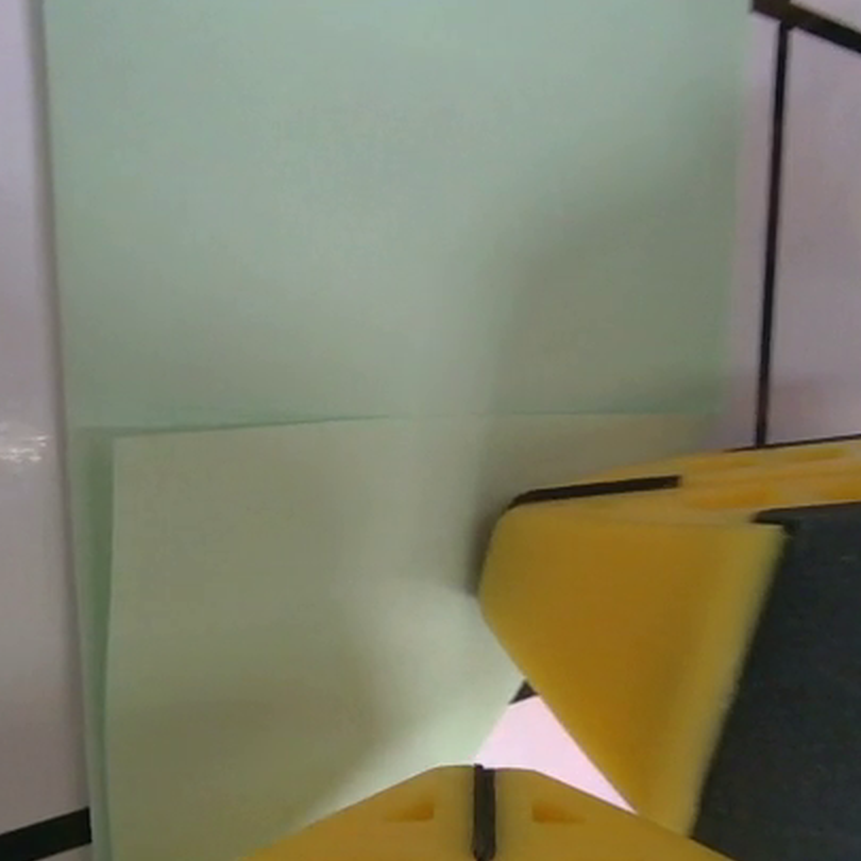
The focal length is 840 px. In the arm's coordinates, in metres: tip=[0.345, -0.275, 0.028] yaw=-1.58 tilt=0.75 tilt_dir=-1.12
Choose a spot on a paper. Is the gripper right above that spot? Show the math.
Paper: at (302, 657)
Going straight down, the gripper lands at: (395, 755)
Error right in the picture: about -0.012 m
Error up in the picture: about 0.016 m
Picture right, in the arm's axes = (cos(yaw), sin(yaw)) = (cos(-1.58), sin(-1.58)) = (-0.009, -1.000)
Picture up, in the arm's axes = (-sin(yaw), cos(yaw)) = (1.000, -0.009)
Move = error right * picture right + error up * picture up = -0.012 * (-0.009, -1.000) + 0.016 * (1.000, -0.009) = (0.016, 0.012) m
Target = tip + move = (0.345, -0.275) + (0.016, 0.012) = (0.361, -0.263) m
Distance to move = sqrt(0.016^2 + 0.012^2) = 0.02000 m
Lined up (within 0.02 m)? 0.02000 >= 0.02, so no
